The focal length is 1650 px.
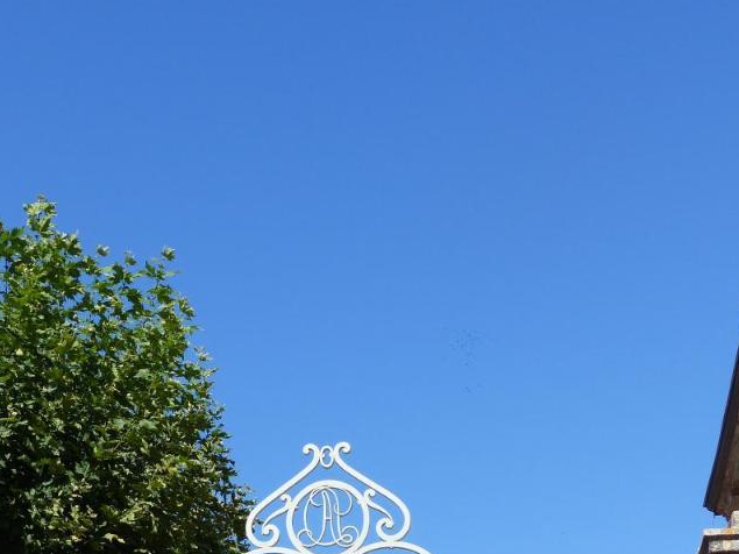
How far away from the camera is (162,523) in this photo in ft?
45.5

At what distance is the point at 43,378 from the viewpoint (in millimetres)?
13525

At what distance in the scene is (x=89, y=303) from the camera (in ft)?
49.3

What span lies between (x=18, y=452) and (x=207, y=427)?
3.00 meters

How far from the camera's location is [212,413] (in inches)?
633

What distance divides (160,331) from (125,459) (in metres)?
1.81

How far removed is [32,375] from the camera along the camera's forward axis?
1343 cm

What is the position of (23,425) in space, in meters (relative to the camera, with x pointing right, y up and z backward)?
(-2.75, -1.18, -13.04)

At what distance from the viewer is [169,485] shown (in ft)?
45.7

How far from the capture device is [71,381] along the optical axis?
13.8 meters

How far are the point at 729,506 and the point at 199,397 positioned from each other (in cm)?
555

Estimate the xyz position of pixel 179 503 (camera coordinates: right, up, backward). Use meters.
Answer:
(-1.64, -1.96, -14.18)

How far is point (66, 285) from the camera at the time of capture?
1498cm

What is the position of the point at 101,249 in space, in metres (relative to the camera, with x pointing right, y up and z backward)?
(-2.49, 0.25, -15.36)

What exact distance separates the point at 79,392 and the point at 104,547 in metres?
1.39

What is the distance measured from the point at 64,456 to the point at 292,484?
25.6ft

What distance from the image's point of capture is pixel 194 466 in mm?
14480
